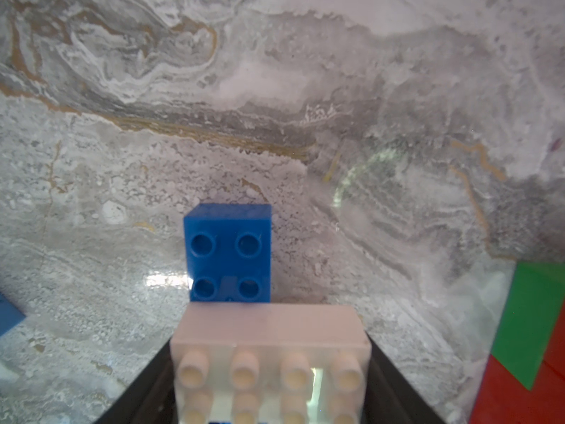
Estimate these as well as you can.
A lid slides in horizontally and hides the deeper blue block near 227,231 only after hiding the green brick near 543,281. From which side of the image does it enter: left or right?
right
If you subtract the horizontal image position of the deeper blue block near 227,231 from that of the green brick near 543,281, measured from the left edge, is the result positive?
yes
